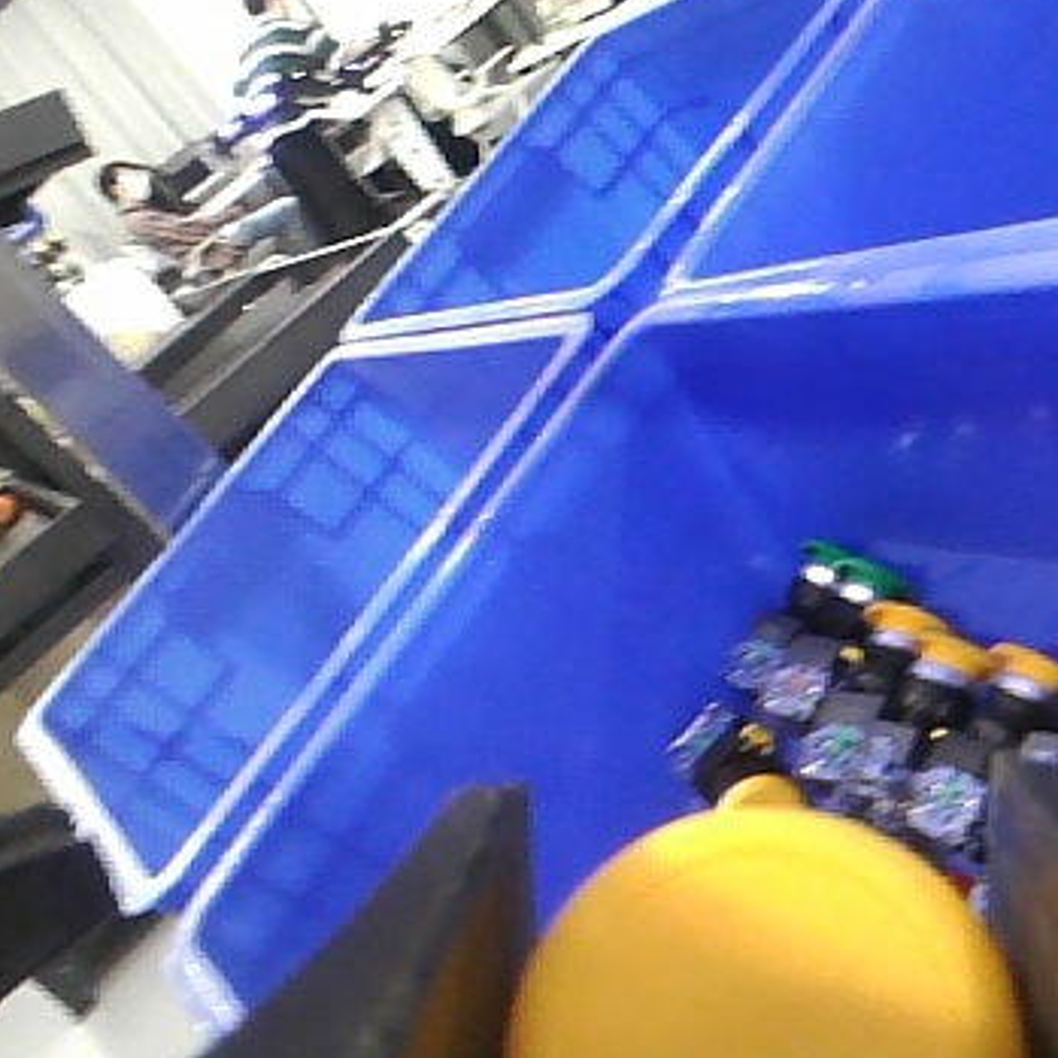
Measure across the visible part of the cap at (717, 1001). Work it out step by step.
Actual size ≈ 3.5 cm
Edges: (516, 1001), (1017, 1001)
Size in pixels = 1017 − 516 = 501 px
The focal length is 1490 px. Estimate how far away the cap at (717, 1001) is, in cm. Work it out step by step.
Depth = focal length × actual size ÷ size in pixels = 1490 × 3.5 ÷ 501 = 10.4 cm
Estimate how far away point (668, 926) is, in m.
0.105
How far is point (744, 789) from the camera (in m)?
0.590
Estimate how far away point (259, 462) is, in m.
1.006
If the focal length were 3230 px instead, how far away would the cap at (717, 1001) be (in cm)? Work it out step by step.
Depth = focal length × actual size ÷ size in pixels = 3230 × 3.5 ÷ 501 = 22.6 cm
